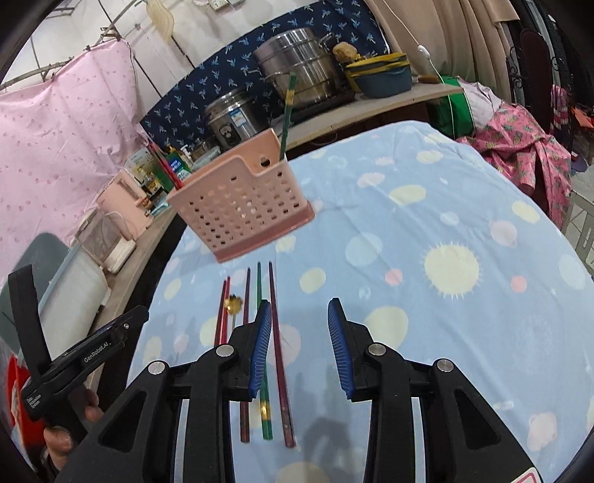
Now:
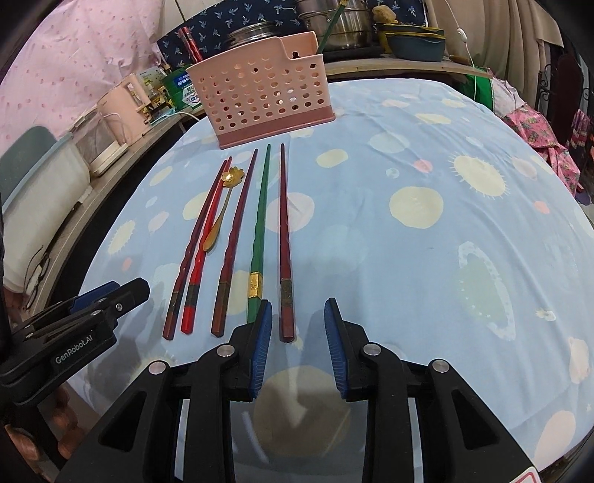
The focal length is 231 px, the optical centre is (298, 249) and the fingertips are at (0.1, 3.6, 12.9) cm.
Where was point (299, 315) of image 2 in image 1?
[297, 430]
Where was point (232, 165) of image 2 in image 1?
[231, 290]
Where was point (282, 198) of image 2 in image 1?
[275, 332]
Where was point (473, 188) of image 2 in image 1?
[442, 292]
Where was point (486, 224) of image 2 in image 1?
[450, 334]
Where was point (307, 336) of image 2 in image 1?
[305, 444]
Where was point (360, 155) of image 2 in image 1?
[336, 274]
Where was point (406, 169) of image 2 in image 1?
[377, 286]
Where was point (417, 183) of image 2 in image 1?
[387, 301]
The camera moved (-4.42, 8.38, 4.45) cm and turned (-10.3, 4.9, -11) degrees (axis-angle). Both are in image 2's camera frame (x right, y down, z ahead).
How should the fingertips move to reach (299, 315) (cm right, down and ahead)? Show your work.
Same point in image 1: (297, 430)
Lens distortion: too large to triangulate
Depth ≈ 13.5 cm
Right of the camera = (x − centre x) × depth / focal length = (299 − 298) × 13.5 / 231 = 0.1 cm
Down from the camera = (y − centre y) × depth / focal length = (315 − 249) × 13.5 / 231 = 3.9 cm
From the fingertips = (right, down, depth) − fingertips = (0.1, 3.9, 13.5) − (0.1, 3.6, 12.9) = (0.0, 0.3, 0.6) cm
Is that point where the fingertips would close? yes
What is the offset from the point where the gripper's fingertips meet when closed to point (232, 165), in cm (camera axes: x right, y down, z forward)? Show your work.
Same point in image 1: (231, 290)
Lens distortion: too large to triangulate
Depth ≈ 27.6 cm
Right of the camera ≈ -8.5 cm
Down from the camera ≈ -10.9 cm
From the fingertips = (right, down, depth) − fingertips = (-8.5, -10.9, 27.6) − (0.1, 3.6, 12.9) = (-8.6, -14.5, 14.7) cm
Is that point where the fingertips would close? no
